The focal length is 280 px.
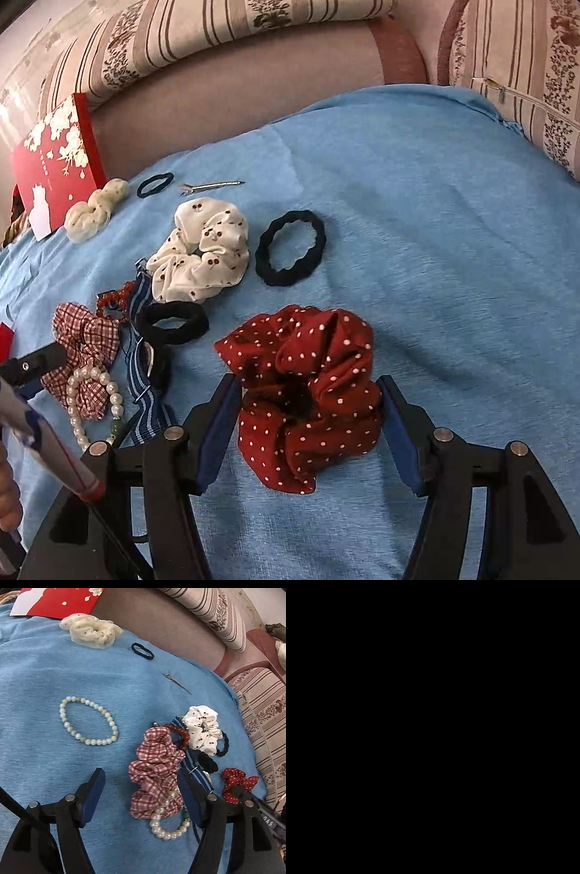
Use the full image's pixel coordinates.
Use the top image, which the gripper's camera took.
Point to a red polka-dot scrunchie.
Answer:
(307, 392)

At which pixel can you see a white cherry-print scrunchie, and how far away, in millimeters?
(203, 250), 186 millimeters

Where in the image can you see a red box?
(58, 165)

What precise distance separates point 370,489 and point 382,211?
0.603 feet

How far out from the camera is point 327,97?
38.9 centimetres

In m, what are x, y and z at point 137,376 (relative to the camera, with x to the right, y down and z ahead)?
(-0.097, 0.052, 0.146)

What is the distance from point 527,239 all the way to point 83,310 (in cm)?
36.0

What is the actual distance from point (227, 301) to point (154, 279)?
6.5cm

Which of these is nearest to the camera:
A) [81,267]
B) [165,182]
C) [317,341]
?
[317,341]

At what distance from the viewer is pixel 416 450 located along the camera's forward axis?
60 millimetres

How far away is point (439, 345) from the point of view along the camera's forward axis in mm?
126

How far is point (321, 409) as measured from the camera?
91 millimetres

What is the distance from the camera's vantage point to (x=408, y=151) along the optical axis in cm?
23.9

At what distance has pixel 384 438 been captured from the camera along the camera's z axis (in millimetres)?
109

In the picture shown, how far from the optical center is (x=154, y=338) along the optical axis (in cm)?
16.1

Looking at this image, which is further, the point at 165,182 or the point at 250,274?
the point at 165,182

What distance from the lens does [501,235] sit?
15.8 centimetres

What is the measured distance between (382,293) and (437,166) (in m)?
0.160

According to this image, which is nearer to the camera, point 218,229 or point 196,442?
point 196,442

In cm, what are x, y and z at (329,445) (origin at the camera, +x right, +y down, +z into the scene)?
(1.4, 5.9, 9.2)
